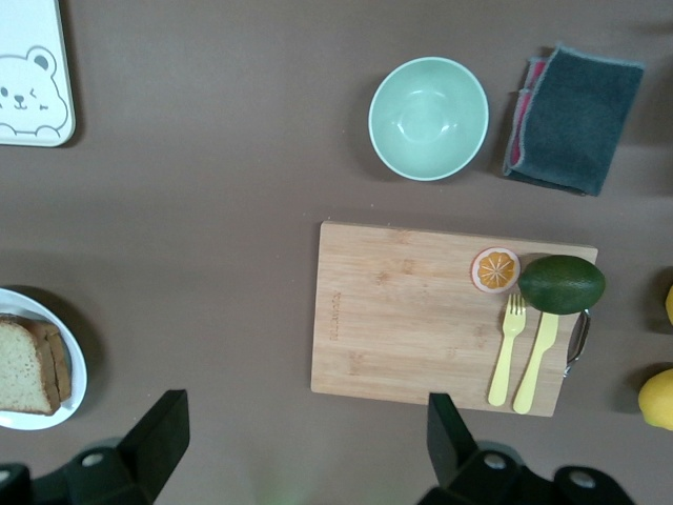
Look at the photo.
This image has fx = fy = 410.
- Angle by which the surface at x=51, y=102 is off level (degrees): 1 deg
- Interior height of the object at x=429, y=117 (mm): 43 millimeters
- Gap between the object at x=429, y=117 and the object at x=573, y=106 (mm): 38 millimeters
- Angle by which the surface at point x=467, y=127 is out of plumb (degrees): 32 deg
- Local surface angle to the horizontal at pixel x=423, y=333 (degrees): 2 deg
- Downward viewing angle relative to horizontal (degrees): 73 deg
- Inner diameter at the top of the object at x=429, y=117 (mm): 113 millimeters
